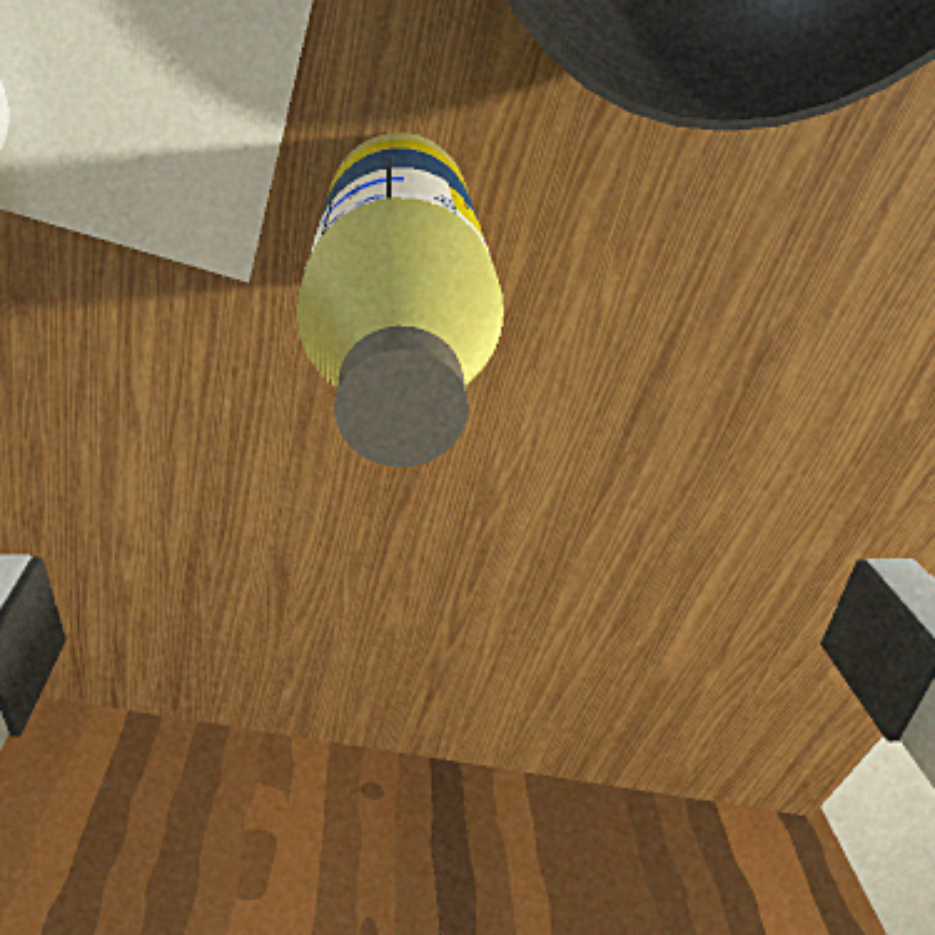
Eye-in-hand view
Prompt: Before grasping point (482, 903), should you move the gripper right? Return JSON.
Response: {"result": true}

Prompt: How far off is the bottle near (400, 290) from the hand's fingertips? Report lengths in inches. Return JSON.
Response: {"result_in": 4.0}

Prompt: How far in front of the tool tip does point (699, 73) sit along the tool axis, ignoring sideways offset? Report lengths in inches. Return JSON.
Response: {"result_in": 8.5}

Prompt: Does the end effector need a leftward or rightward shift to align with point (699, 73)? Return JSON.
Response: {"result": "right"}

